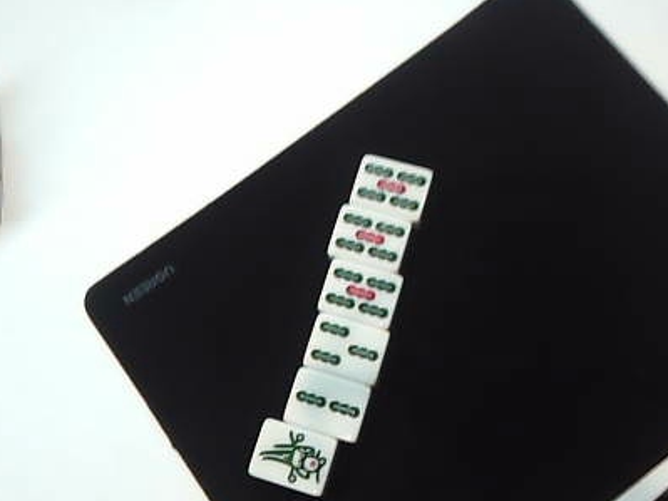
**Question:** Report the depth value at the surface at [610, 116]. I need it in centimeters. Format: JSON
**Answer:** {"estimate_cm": 47.5}

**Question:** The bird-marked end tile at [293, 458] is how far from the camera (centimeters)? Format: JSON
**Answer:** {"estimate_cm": 42.2}

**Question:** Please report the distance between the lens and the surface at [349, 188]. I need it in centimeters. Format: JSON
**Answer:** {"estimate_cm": 48.2}

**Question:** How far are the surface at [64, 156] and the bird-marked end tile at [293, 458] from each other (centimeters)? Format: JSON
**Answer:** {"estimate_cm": 25.5}

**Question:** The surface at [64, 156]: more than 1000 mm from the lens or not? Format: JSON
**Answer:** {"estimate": false}

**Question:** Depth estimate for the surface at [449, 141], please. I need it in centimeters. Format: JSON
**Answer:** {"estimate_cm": 48.3}

